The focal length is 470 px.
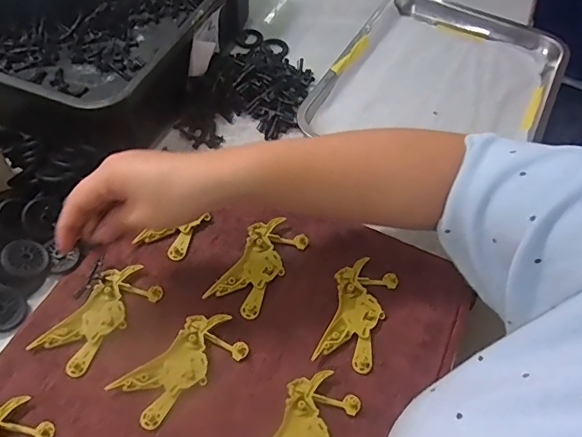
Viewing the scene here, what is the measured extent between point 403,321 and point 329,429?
0.113 metres

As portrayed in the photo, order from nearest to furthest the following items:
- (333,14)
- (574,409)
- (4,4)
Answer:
(574,409) → (4,4) → (333,14)

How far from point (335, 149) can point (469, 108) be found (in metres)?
0.325

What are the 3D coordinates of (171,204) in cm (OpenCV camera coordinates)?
(-8.6, -1.0, 33.7)

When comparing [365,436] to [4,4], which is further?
[4,4]

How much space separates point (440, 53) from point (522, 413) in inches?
21.85

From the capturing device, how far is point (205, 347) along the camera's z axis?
1.279 feet

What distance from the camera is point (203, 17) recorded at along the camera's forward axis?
50.8cm

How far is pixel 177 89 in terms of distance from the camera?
1.793ft

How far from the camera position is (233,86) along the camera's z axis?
55.2cm

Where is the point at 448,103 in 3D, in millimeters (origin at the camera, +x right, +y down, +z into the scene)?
(201, -147, 597)

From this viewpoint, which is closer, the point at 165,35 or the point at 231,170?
the point at 231,170

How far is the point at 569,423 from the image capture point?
0.218 metres

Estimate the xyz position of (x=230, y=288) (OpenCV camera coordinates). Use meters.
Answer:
(-0.055, 0.064, 0.424)

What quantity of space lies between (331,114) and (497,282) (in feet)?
0.974

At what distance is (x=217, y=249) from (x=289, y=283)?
0.078 meters

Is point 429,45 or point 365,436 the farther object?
point 429,45

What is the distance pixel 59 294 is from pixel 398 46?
20.92 inches

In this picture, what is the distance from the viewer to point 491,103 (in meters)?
0.602

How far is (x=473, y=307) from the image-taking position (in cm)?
41.7

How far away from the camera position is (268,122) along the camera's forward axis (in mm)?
546

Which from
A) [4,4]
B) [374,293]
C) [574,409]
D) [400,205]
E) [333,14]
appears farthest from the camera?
[333,14]

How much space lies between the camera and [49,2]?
0.625 metres
